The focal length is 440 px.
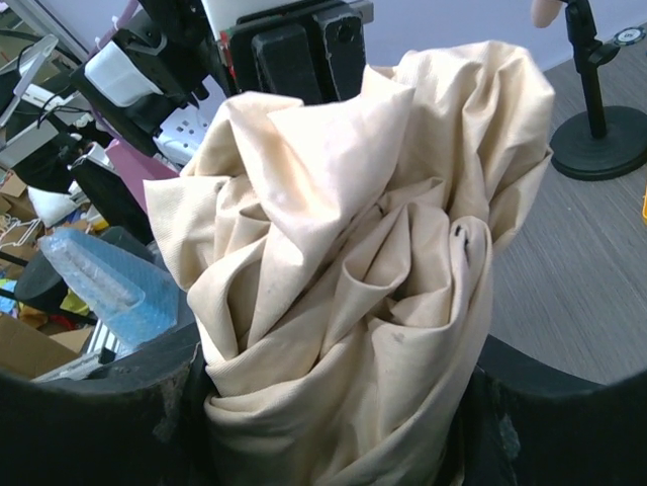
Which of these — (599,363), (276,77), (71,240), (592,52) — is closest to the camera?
(276,77)

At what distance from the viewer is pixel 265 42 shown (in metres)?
0.182

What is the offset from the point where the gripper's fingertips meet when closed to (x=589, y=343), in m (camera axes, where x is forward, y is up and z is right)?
(0.241, -0.076, 0.243)

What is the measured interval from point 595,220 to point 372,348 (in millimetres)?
485

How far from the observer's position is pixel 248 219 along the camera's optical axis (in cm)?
7.6

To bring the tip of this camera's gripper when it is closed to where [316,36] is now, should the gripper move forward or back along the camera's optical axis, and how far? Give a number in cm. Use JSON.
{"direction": "forward", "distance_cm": 4.6}

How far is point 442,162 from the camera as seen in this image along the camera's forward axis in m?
0.075

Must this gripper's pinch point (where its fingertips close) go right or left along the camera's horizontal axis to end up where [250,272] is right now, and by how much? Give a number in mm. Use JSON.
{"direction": "left", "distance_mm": 18}

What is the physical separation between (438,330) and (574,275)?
44.3cm

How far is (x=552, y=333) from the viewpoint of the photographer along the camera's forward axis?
0.414 meters

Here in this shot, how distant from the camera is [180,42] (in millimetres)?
285

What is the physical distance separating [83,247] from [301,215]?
2.237ft

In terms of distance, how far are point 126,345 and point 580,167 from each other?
0.734 m

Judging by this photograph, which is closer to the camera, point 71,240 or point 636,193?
point 636,193

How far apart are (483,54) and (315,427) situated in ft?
0.235

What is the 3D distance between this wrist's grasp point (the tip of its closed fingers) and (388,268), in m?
0.080

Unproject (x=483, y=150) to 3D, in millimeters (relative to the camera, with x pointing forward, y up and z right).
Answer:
(75, 16, 28)

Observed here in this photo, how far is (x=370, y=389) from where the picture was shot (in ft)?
0.243

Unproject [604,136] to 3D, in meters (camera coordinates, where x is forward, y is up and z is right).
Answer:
(0.496, 0.126, 0.333)

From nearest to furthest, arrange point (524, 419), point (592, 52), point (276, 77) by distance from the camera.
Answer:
point (524, 419) → point (276, 77) → point (592, 52)

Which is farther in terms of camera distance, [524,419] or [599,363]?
[599,363]

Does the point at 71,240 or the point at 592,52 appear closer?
the point at 592,52

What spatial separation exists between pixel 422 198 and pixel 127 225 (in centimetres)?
95.0

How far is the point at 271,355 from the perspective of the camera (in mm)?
74

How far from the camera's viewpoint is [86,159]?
89.4 cm

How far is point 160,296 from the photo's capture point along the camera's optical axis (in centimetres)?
73.1

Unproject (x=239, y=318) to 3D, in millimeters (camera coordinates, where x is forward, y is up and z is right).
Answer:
(79, -13, -15)
